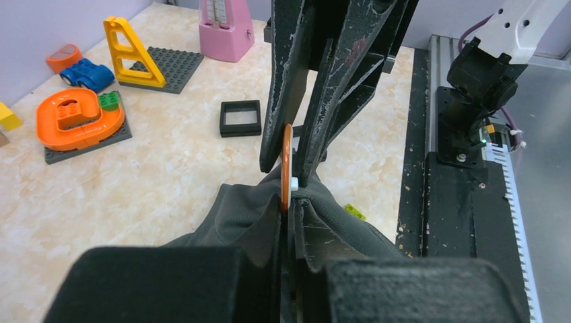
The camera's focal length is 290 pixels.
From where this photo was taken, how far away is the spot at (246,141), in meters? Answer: 0.491
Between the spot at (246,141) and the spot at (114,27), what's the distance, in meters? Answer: 0.287
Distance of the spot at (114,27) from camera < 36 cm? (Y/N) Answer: N
